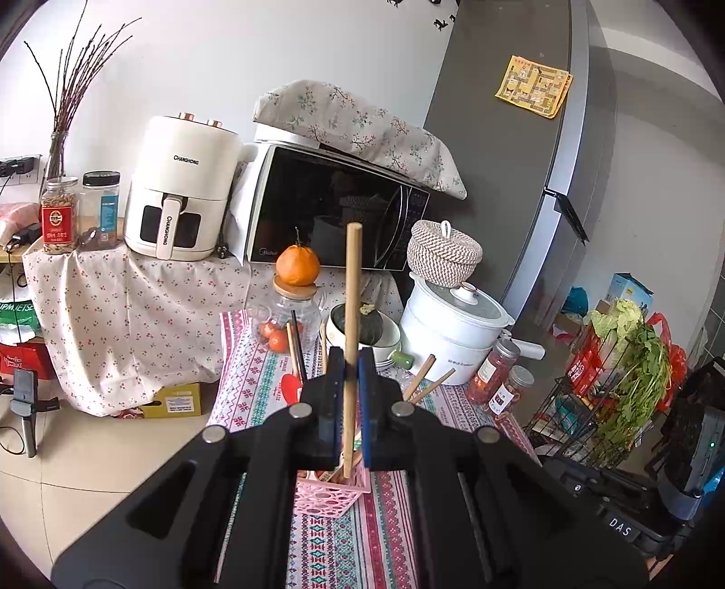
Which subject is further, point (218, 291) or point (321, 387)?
point (218, 291)

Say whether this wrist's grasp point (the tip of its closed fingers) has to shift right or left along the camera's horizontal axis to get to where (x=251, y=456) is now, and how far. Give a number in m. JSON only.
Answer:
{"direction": "left", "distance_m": 0.024}

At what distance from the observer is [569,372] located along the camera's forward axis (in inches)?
19.39

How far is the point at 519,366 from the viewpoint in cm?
47.3

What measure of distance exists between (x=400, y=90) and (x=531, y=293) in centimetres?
82.6

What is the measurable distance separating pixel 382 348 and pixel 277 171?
0.380m

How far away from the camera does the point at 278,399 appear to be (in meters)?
0.400

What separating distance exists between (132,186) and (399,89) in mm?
914

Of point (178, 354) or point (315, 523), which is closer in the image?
point (315, 523)

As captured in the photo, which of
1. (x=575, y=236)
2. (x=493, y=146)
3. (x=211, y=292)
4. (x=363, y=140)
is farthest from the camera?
(x=575, y=236)

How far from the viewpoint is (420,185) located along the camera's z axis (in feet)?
2.284

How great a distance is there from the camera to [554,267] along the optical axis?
2.361ft

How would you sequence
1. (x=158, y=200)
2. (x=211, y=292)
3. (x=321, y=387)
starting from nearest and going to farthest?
(x=321, y=387) → (x=158, y=200) → (x=211, y=292)

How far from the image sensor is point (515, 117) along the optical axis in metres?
0.627

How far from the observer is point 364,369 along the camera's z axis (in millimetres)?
103

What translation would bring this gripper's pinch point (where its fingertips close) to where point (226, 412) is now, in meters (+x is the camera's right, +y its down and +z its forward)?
(-0.178, 0.148, 0.213)

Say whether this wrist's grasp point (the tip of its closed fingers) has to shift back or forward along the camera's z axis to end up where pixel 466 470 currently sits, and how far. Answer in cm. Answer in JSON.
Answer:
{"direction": "back", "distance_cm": 6.9}

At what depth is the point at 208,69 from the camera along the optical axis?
0.516 metres

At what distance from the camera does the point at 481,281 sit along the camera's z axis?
30.43 inches

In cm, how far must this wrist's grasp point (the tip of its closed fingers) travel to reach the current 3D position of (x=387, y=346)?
41.8

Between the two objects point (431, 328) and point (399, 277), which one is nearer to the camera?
point (431, 328)

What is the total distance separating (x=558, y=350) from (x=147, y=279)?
2712 mm

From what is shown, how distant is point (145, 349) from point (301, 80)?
65.4 cm

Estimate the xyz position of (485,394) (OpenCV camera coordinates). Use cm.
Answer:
(28.5, 23.0, 50.4)

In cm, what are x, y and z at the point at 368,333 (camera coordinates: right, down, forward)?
(3.4, 8.9, 50.8)

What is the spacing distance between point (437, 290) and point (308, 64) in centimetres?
75.9

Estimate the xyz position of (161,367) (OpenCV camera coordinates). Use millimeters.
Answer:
(-437, 190, 517)
